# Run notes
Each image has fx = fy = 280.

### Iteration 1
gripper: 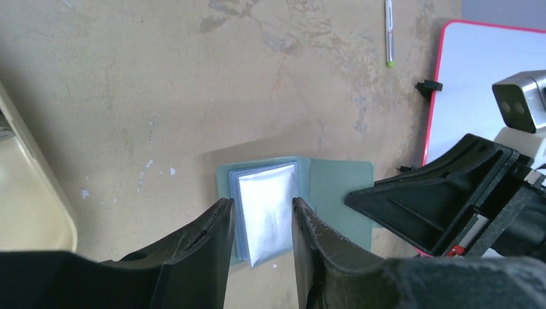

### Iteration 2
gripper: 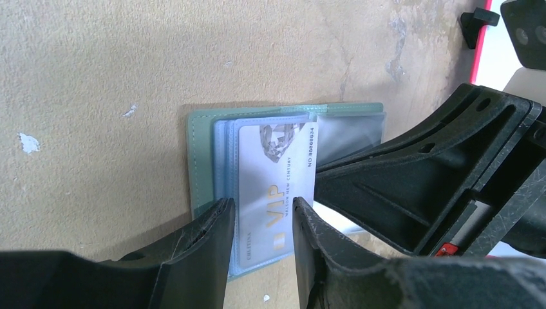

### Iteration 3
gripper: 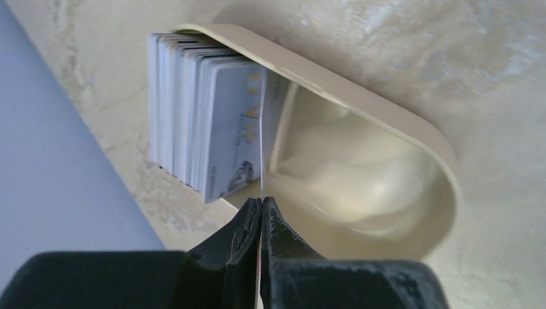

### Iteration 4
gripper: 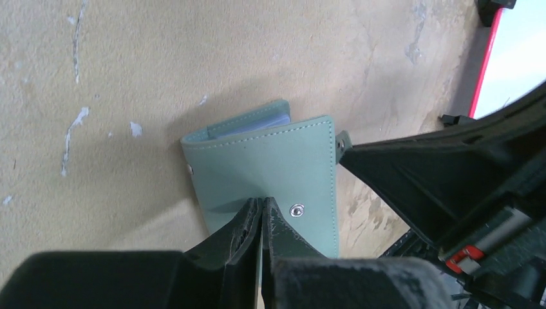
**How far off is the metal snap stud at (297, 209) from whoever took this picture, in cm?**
15.6 cm

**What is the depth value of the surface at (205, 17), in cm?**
13.7 cm

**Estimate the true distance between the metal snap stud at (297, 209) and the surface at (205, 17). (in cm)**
11.2 cm

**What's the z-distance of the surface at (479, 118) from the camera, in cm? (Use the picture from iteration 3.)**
13.5 cm

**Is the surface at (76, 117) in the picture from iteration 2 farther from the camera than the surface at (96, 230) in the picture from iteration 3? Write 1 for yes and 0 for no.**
0

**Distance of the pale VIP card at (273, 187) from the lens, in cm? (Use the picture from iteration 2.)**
16.2 cm

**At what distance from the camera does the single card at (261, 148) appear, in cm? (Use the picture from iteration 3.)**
18.4 cm

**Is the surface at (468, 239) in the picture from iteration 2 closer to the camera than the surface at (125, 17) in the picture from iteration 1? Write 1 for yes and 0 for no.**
1

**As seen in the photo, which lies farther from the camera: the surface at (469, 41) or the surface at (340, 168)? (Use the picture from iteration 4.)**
The surface at (469, 41)

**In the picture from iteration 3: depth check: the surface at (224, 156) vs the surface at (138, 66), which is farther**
The surface at (138, 66)

